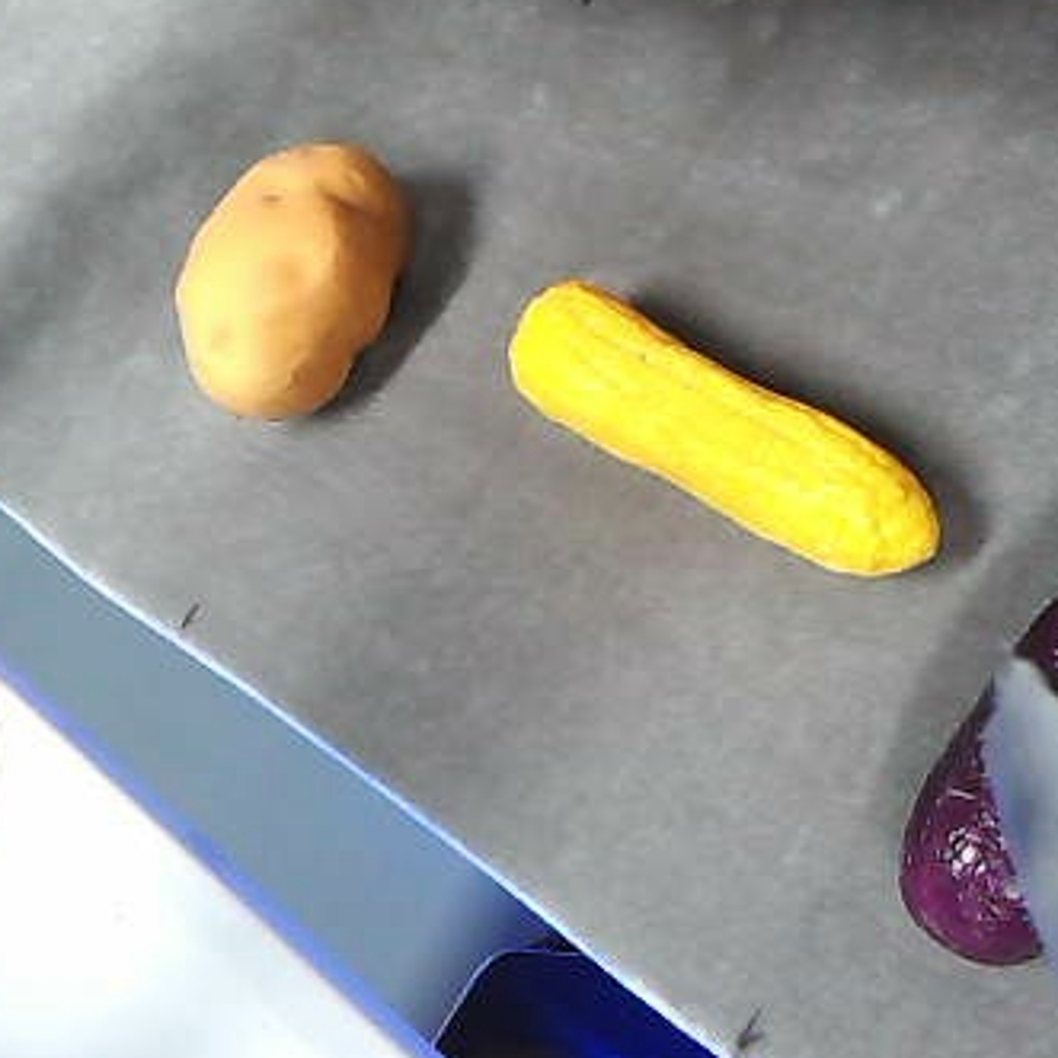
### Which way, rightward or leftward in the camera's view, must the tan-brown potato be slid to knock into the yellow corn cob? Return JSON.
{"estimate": "rightward"}

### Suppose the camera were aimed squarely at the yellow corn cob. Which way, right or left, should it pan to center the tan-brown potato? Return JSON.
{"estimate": "left"}

